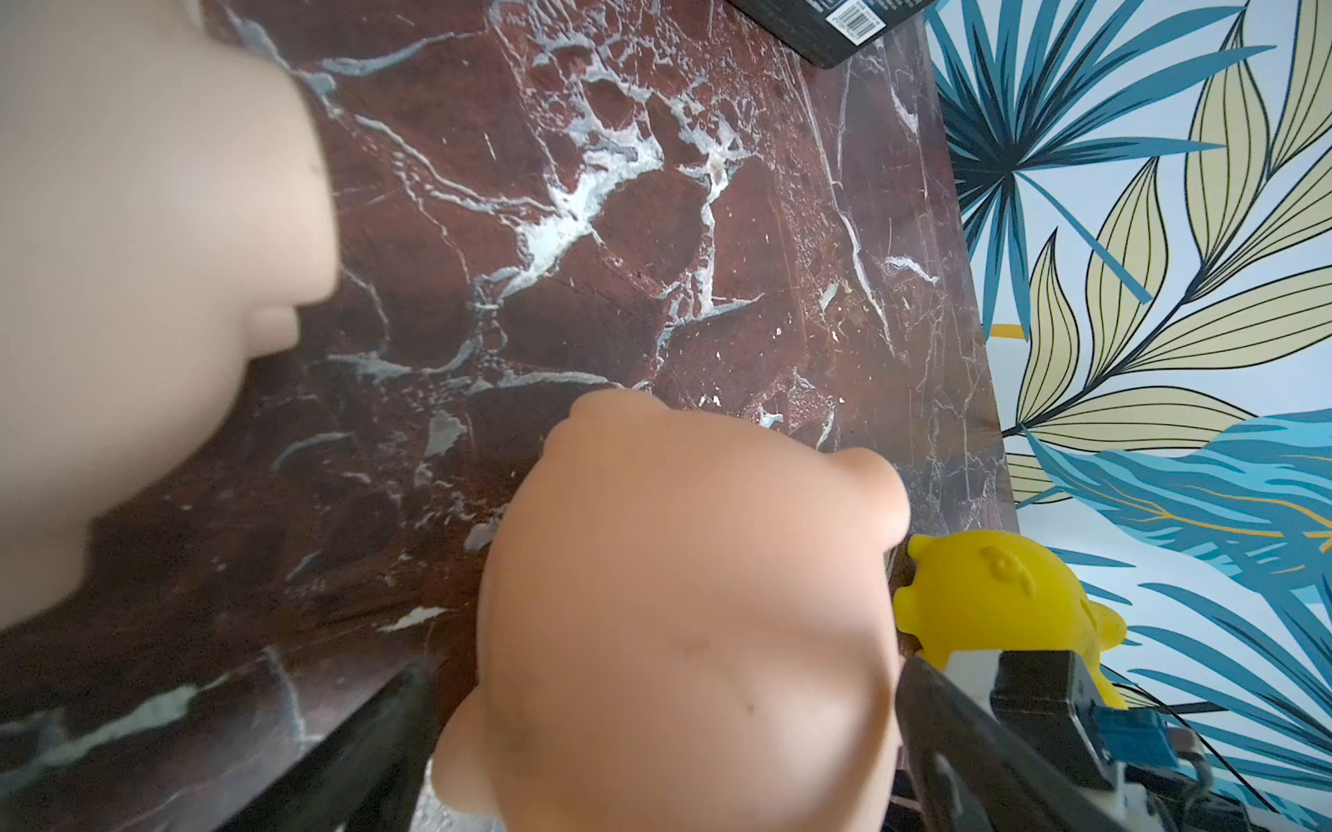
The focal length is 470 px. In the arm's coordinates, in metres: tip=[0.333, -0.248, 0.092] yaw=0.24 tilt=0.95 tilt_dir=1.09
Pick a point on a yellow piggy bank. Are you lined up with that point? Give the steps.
Yellow piggy bank: at (996, 593)
Going straight down, the gripper lands at: (664, 678)
Offset right in the image: about 0.279 m
Offset up in the image: about -0.016 m (as if seen from straight overhead; perspective puts the point's pixel above the landing spot)
Image right, in the arm's axes = (cos(yaw), sin(yaw)) = (cos(0.24), sin(0.24)) = (0.971, 0.238)
Image up, in the arm's axes = (-sin(yaw), cos(yaw)) = (-0.238, 0.971)
Move = offset right * image right + offset up * image up = 0.279 * (0.971, 0.238) + (-0.016) * (-0.238, 0.971) = (0.275, 0.051) m
Goal = tip + move = (0.333, -0.248) + (0.275, 0.051) = (0.608, -0.197) m
Distance to move = sqrt(0.275^2 + 0.051^2) = 0.280 m
Lined up (within 0.02 m)? 0.280 >= 0.02, so no
